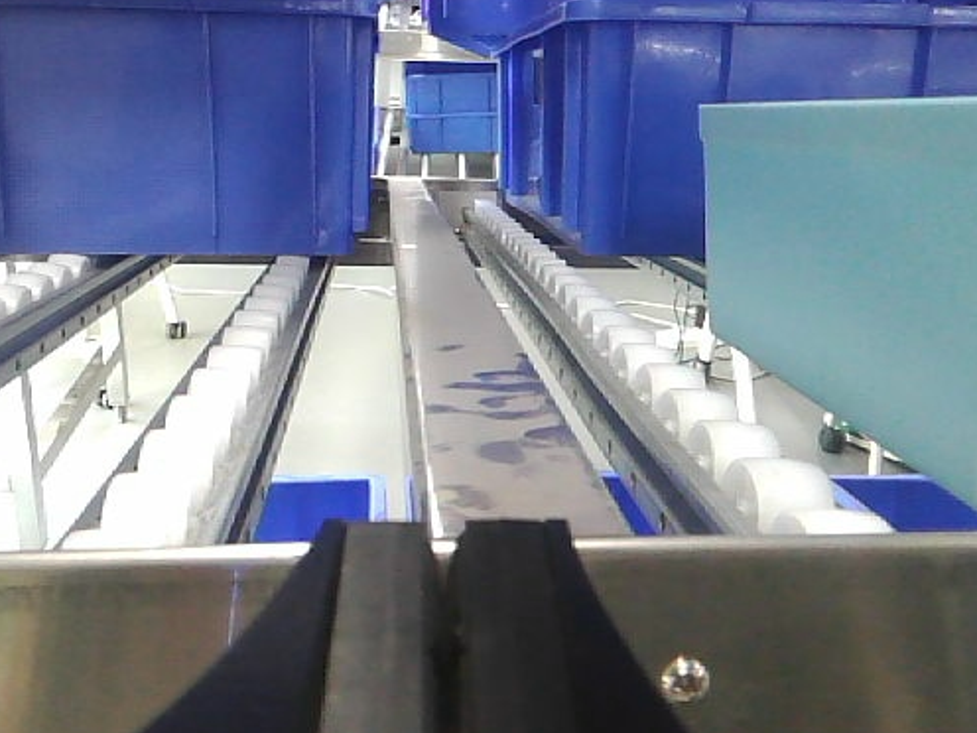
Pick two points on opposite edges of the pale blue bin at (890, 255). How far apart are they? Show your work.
True size ≈ 10.7 cm
Endpoints: (890, 99), (890, 450)
Size in pixels = 450 − 99 = 351 px
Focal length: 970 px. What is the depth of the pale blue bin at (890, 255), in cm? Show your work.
Depth = focal length × true size / size in pixels = 970 × 10.7 / 351 = 29.6 cm
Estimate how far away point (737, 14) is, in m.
0.628
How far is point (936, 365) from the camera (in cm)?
27.5
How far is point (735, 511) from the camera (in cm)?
30.8
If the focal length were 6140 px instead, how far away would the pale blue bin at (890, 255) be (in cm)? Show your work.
Depth = focal length × true size / size in pixels = 6140 × 10.7 / 351 = 187.2 cm
